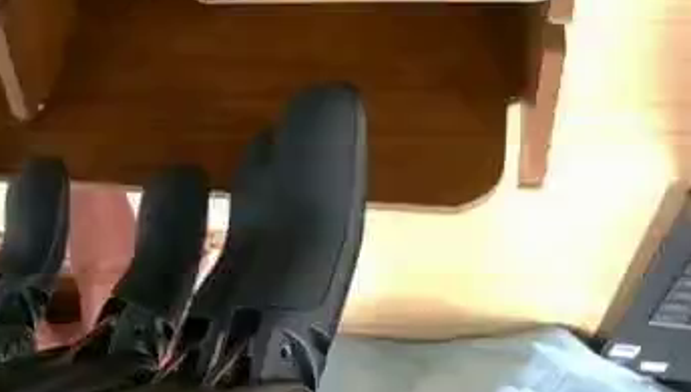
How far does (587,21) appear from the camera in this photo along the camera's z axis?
316mm

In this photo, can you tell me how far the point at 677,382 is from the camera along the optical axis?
616 mm

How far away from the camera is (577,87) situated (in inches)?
13.86

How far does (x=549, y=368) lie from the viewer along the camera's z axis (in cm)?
60.2

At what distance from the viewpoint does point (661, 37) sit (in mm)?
320

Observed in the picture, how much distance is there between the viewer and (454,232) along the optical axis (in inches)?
19.29
